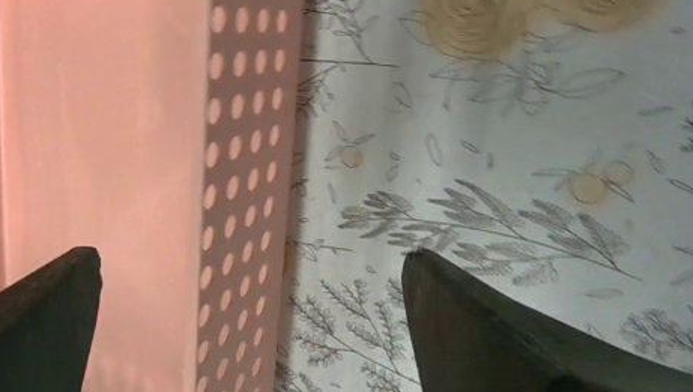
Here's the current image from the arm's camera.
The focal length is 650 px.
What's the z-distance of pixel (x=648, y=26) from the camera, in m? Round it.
about 0.22 m
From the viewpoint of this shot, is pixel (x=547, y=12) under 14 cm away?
nope
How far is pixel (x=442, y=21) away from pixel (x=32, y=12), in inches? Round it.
about 9 in
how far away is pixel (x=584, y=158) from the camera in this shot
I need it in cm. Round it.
about 24 cm
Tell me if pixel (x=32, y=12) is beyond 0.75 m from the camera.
nope
